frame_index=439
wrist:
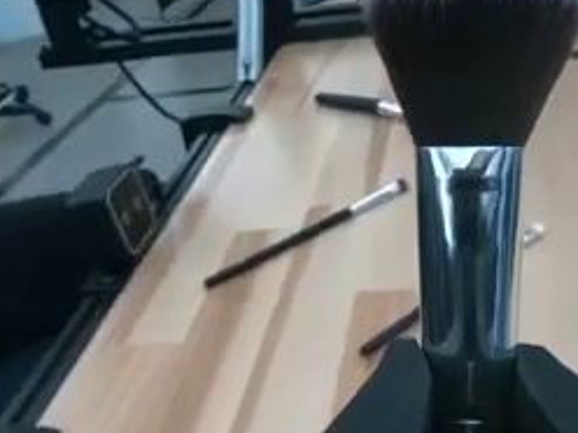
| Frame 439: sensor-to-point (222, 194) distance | 55.8 cm |
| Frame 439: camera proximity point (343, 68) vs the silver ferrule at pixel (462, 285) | The silver ferrule at pixel (462, 285) |
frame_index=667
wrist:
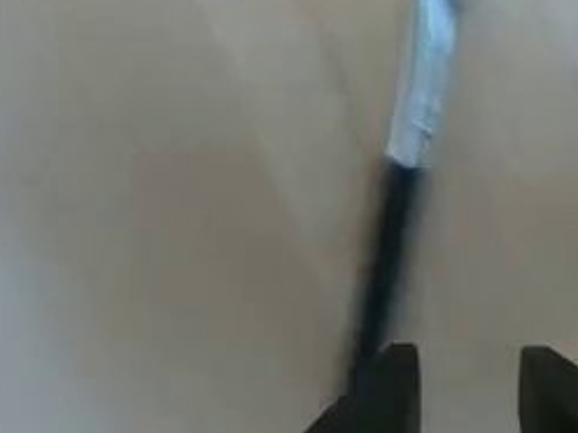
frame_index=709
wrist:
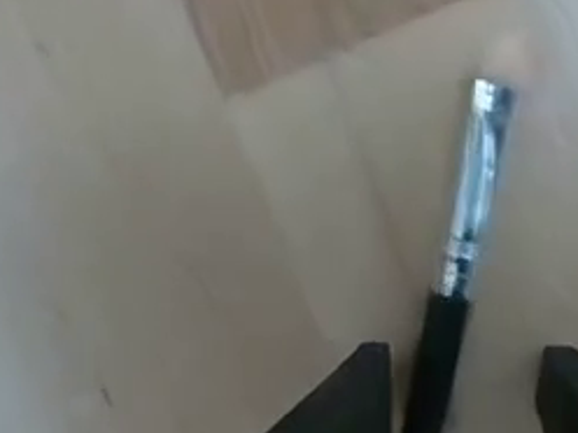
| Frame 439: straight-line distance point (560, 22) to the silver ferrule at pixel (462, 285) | 3.3 cm |
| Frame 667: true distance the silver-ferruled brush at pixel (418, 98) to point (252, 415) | 5.6 cm |
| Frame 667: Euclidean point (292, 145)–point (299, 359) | 3.4 cm |
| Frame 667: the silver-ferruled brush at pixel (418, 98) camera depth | 11.2 cm |
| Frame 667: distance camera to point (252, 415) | 12.3 cm |
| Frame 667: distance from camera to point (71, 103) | 12.0 cm |
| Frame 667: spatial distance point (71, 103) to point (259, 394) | 5.3 cm |
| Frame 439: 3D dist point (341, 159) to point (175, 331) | 20.9 cm |
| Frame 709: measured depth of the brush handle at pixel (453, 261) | 10.6 cm |
